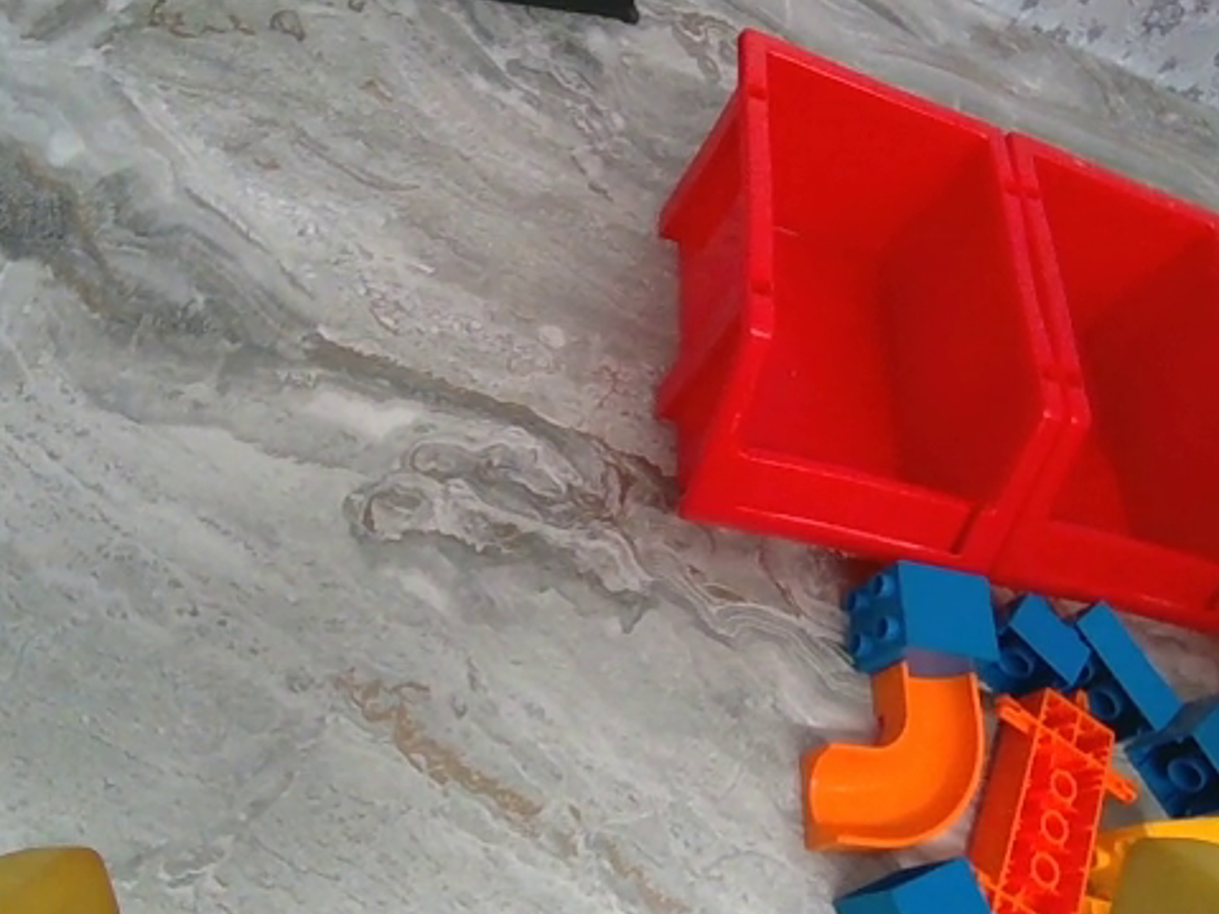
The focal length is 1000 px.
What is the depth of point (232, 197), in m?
0.35
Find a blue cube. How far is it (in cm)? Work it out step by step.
Pixel: (925, 614)
Edges: (851, 617), (993, 617)
Size in pixels = 993 - 851 = 142 px
True size ~ 4.9 cm
Depth = focal length * true size / size in pixels = 1000 * 4.9 / 142 = 34.5 cm
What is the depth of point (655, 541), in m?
0.35
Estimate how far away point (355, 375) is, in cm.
33.6
